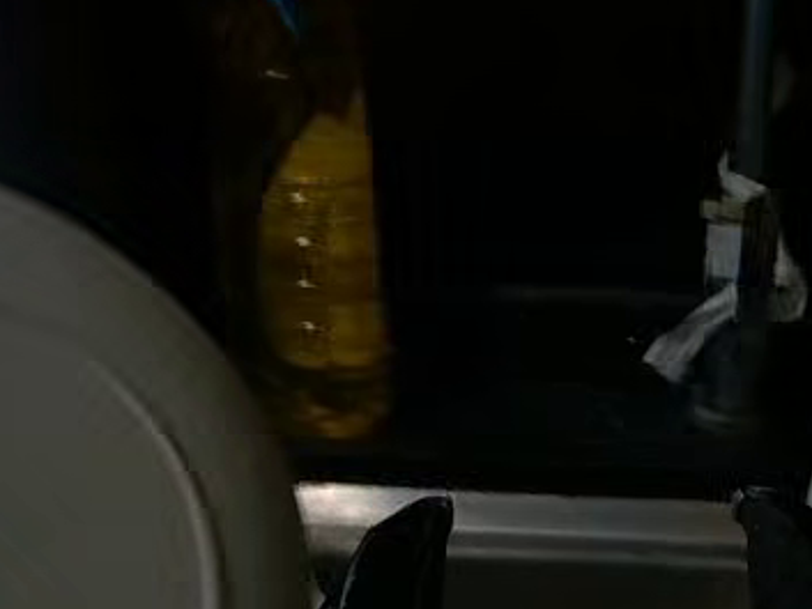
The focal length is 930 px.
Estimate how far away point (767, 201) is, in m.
0.353
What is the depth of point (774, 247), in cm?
36.1
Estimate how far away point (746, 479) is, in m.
0.416
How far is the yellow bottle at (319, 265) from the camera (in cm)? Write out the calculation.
True size ~ 15.0 cm
Edges: (307, 125), (334, 438)
Apparent size = sqrt((334 - 307)**2 + (438 - 125)**2) = 314 px
Depth = focal length * true size / apparent size = 930 * 15.0 / 314 = 44.4 cm
